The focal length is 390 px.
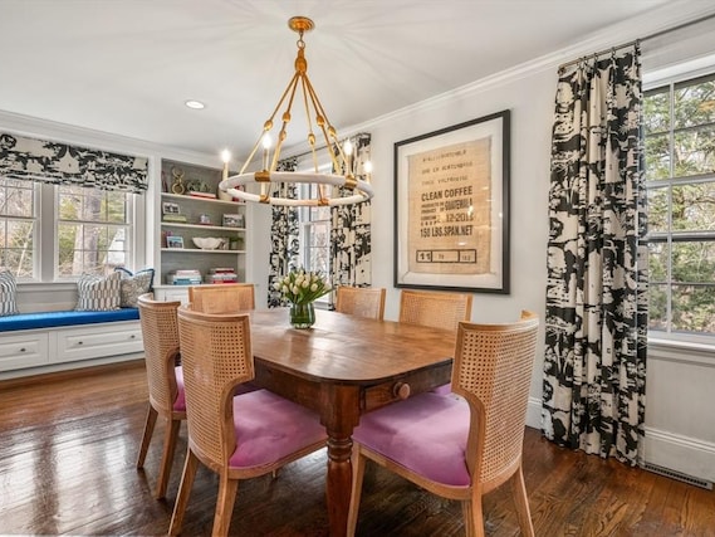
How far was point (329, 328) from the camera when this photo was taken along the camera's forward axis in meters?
2.22

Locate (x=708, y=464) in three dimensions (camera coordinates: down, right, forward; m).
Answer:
(1.03, 1.85, 2.07)

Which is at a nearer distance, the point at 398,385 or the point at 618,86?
the point at 398,385

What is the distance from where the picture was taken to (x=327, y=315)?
2.73m

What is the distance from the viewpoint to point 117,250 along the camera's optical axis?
15.2 feet

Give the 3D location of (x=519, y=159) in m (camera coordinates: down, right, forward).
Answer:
(-0.78, 1.15, 2.78)

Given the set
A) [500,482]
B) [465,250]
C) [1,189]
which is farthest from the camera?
[1,189]

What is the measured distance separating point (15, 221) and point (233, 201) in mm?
2308

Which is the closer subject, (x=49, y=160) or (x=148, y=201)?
(x=49, y=160)

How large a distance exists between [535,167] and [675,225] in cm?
87

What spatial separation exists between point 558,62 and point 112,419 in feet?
12.9

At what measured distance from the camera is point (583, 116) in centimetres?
239

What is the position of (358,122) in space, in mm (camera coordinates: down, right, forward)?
(-1445, 11, 3870)

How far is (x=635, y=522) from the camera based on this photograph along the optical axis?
1.73 metres

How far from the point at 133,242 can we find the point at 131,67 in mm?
2534

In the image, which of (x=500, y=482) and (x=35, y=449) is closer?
(x=500, y=482)

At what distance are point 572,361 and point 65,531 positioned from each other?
2703mm

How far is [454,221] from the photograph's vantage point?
3147 millimetres

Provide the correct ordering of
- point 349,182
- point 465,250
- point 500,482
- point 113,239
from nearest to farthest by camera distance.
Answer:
1. point 500,482
2. point 349,182
3. point 465,250
4. point 113,239

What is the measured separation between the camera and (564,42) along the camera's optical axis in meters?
2.44

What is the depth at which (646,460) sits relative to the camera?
2.26m

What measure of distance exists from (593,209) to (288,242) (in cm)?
328

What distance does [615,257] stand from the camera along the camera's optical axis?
7.43ft
